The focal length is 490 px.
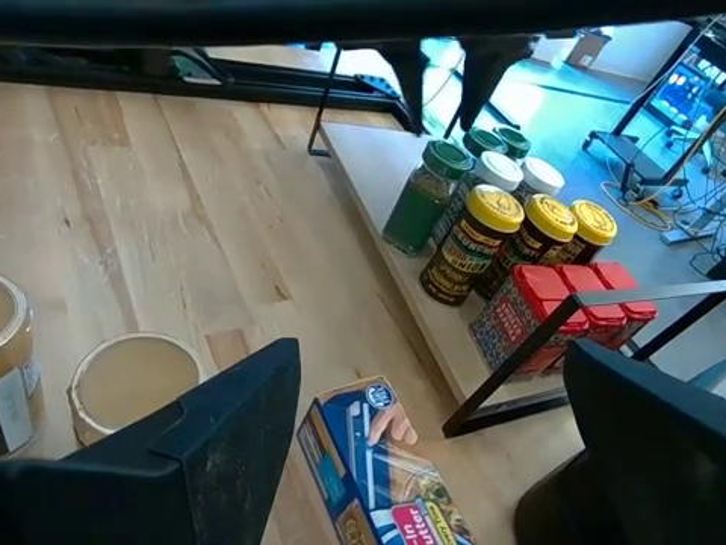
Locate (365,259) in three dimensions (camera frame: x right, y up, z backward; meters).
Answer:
(0.003, 0.014, -0.533)

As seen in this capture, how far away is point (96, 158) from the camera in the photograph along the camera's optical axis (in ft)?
1.638

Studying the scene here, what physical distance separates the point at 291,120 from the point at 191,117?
136mm

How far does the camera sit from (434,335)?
425 mm

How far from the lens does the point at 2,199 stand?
0.427 metres

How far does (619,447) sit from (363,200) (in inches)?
18.13

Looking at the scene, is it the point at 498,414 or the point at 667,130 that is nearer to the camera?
the point at 498,414

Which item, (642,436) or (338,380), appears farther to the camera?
(338,380)

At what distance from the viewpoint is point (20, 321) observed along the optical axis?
9.54 inches

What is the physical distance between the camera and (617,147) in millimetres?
3203

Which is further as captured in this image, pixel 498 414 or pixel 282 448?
pixel 498 414

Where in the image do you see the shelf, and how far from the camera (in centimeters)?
(368,170), 57.5 centimeters

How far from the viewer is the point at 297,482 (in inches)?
13.50

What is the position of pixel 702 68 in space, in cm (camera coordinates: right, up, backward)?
(227.5, 136.4, -314.8)

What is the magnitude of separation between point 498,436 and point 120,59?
0.600 m

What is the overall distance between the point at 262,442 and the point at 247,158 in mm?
542

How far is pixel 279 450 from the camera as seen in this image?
0.093 meters

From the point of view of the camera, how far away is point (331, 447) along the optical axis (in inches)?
12.36
